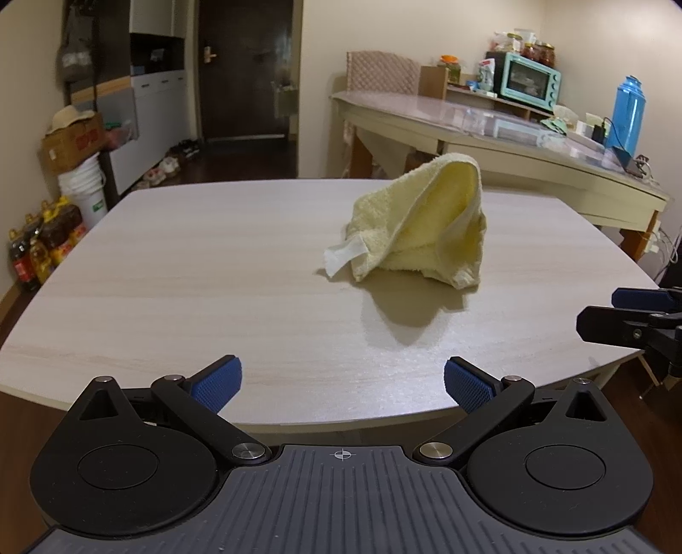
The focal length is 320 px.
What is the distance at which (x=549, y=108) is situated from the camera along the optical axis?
4.805 ft

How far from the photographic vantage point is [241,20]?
2306 millimetres

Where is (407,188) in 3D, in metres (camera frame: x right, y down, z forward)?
(0.053, -0.073, 0.248)

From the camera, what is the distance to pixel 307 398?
0.597 feet

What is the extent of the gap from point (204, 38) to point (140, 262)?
348.9 centimetres

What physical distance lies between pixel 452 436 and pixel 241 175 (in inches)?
96.08

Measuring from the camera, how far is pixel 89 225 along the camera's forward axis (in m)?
1.464

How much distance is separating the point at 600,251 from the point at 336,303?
41.7cm

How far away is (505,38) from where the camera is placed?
130.6 centimetres

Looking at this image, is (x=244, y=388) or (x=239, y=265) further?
(x=239, y=265)

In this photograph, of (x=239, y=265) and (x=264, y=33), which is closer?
(x=239, y=265)

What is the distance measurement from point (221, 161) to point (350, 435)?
2.840 m

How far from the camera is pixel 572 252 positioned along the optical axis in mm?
351

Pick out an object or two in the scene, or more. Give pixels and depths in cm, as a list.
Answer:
- white label (343, 255): 27.5 cm
- pale yellow terry towel (420, 226): 23.6 cm

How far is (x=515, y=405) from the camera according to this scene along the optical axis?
0.262 ft

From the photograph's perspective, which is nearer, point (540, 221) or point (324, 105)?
point (540, 221)

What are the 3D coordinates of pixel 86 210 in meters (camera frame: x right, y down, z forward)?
(-1.527, -0.409, 1.411)

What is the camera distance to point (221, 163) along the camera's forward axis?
246.9 centimetres
